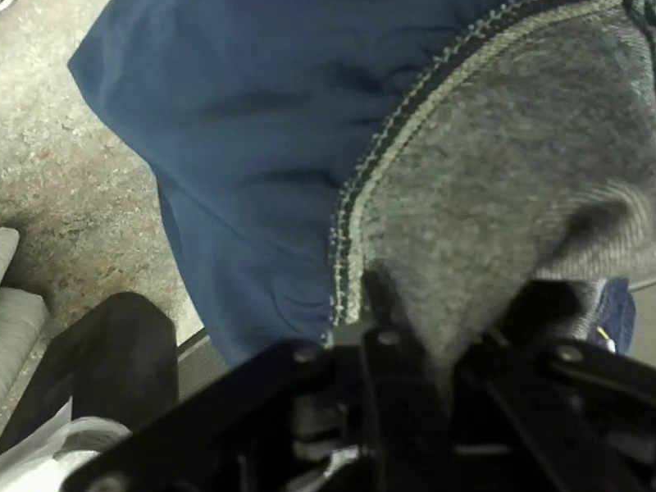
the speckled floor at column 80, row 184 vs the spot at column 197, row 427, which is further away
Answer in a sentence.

Of the speckled floor at column 80, row 184 and the spot at column 197, row 427, the one sitting further away is the speckled floor at column 80, row 184.

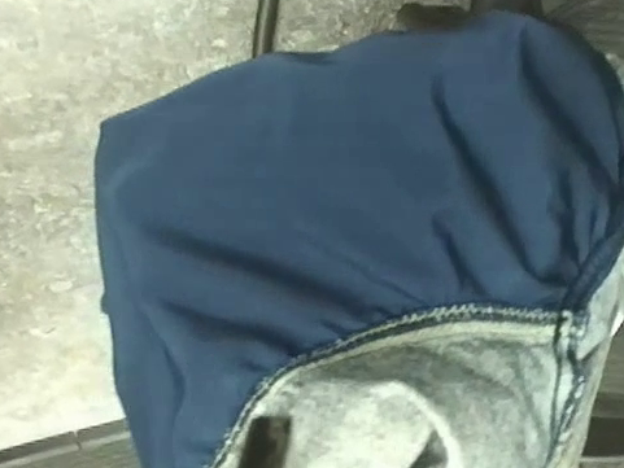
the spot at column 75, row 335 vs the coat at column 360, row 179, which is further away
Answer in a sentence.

Of the spot at column 75, row 335 and the coat at column 360, row 179, the one sitting further away is the spot at column 75, row 335.

